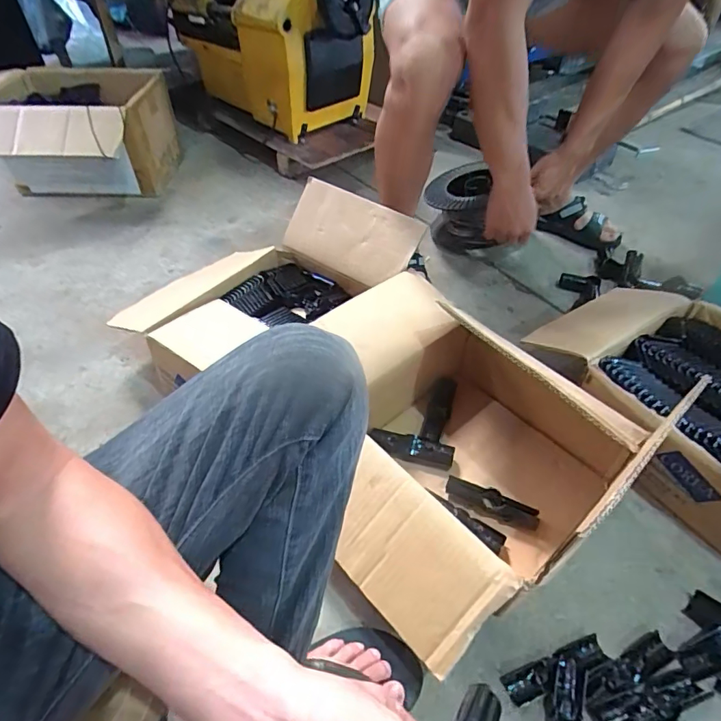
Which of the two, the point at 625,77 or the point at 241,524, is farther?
the point at 625,77

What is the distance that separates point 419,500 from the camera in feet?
1.88

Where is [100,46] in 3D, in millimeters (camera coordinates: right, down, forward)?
(-1214, -1463, 2257)

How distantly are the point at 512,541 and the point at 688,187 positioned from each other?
1.18 m

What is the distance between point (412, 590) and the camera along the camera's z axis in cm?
54.5

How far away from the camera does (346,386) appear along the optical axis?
380 millimetres

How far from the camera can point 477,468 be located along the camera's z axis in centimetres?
74.1

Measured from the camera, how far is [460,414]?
2.653ft

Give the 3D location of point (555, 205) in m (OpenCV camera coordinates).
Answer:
(0.454, -0.360, 1.125)

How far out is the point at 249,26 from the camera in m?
1.36

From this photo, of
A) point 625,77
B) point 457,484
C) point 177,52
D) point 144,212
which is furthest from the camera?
point 177,52

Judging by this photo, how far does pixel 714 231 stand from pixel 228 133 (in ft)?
4.80

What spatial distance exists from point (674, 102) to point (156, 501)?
197.0 centimetres

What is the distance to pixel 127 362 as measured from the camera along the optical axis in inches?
35.90

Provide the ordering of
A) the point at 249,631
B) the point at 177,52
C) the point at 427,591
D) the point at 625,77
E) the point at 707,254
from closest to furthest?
the point at 249,631
the point at 427,591
the point at 625,77
the point at 707,254
the point at 177,52

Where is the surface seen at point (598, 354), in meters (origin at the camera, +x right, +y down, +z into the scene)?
(0.395, -0.010, 0.801)

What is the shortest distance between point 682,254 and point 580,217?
0.24 meters

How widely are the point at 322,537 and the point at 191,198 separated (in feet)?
4.29

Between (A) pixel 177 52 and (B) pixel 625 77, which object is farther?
(A) pixel 177 52

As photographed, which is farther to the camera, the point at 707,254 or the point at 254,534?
the point at 707,254

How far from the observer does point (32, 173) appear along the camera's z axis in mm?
1339

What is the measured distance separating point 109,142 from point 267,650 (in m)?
1.28

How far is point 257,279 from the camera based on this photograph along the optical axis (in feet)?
2.99
